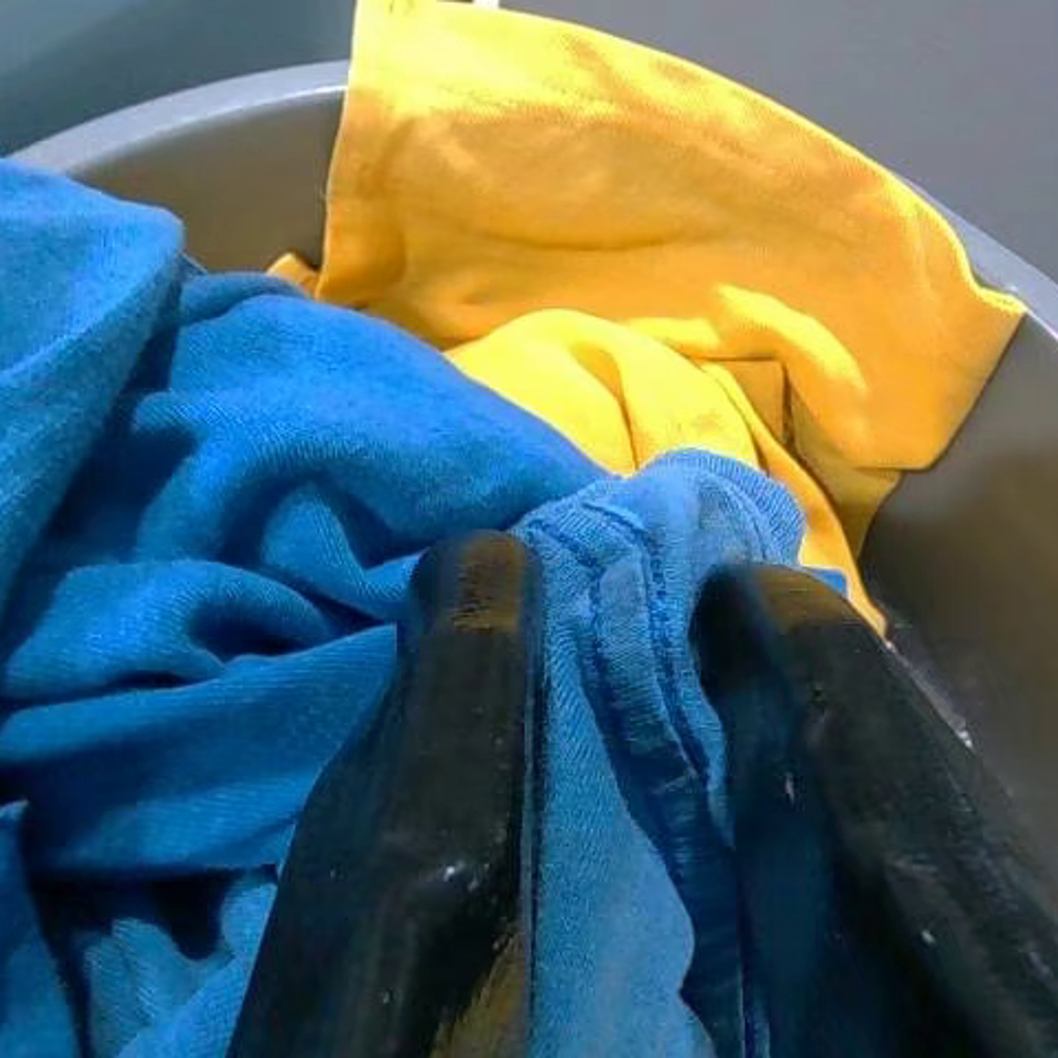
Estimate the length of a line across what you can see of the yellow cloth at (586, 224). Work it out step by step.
True size ≈ 17.7 cm
Endpoints: (348, 87), (952, 435)
Size in pixels = sqrt((952 - 348)^2 + (435 - 87)^2) = 697 px
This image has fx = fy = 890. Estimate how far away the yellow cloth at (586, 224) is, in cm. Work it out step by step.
Distance from the camera = focal length * true size / size in pixels = 890 * 17.7 / 697 = 22.6 cm
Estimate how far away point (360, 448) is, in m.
0.115
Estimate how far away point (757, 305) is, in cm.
23.8
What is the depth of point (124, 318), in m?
0.108
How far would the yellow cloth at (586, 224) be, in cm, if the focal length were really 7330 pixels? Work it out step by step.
Distance from the camera = focal length * true size / size in pixels = 7330 * 17.7 / 697 = 186.1 cm
